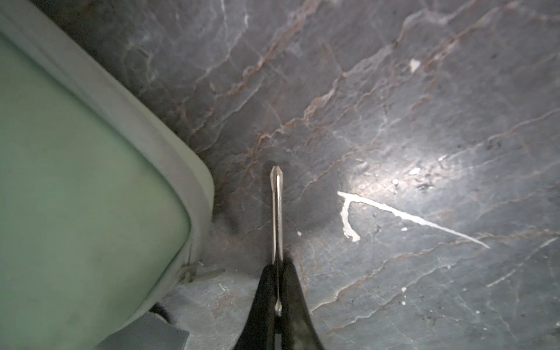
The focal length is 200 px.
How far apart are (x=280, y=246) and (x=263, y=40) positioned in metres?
0.075

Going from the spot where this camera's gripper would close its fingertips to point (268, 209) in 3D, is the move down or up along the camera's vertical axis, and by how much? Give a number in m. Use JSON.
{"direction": "up", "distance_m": 0.034}

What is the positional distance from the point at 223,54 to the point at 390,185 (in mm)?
74

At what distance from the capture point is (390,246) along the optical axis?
0.087 meters

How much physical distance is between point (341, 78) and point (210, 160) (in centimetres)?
5.4

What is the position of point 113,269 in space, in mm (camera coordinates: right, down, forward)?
(-47, 27, 55)

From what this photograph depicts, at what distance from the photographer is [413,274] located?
9.2 centimetres

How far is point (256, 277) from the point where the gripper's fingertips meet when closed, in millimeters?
12

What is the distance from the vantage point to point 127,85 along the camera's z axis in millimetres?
68

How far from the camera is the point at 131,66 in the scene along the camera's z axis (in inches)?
2.57

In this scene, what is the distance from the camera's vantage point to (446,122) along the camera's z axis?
0.215ft

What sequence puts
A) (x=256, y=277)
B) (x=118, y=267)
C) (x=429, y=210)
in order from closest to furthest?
(x=118, y=267) < (x=429, y=210) < (x=256, y=277)

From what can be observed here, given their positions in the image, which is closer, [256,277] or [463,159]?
[463,159]

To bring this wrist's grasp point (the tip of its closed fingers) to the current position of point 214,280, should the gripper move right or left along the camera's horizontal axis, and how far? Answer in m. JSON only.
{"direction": "left", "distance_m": 0.033}

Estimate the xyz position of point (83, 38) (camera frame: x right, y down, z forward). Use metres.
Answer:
(-0.064, -0.038, 0.063)

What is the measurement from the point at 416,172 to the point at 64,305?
0.118m

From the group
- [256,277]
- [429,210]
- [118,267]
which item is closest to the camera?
[118,267]

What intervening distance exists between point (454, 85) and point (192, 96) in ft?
0.280

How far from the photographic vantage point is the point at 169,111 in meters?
0.070

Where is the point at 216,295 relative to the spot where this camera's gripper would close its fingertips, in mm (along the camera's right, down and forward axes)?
(-34, 15, 12)

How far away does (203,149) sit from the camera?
0.245ft

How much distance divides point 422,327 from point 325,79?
13.1cm

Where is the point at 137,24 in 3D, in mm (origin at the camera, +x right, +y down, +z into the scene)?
(-44, -41, 61)

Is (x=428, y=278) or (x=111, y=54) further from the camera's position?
(x=428, y=278)

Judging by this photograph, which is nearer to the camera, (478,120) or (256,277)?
(478,120)

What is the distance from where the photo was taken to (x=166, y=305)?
0.112m

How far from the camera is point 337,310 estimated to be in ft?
0.344
